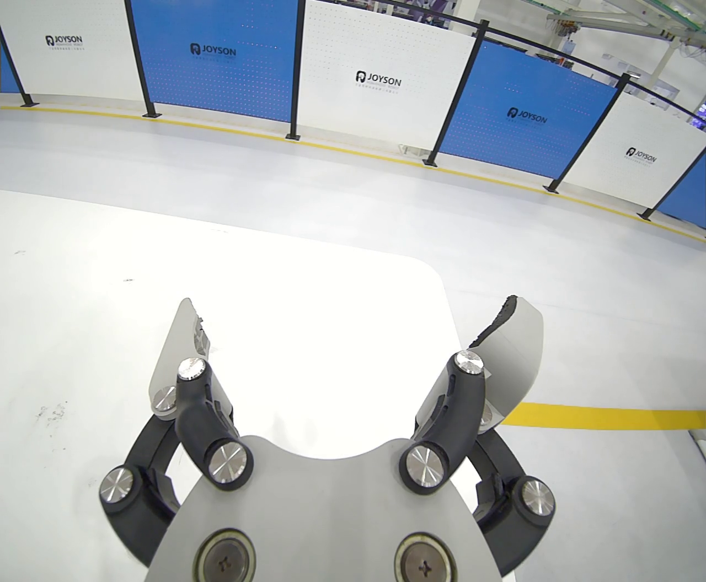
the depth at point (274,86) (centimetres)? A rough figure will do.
228 centimetres
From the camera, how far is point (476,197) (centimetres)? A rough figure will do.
229 centimetres
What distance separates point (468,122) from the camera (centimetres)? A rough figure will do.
241 centimetres
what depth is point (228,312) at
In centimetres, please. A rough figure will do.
32 centimetres
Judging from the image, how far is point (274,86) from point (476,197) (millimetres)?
2049 millimetres
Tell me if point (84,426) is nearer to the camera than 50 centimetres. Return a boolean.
true
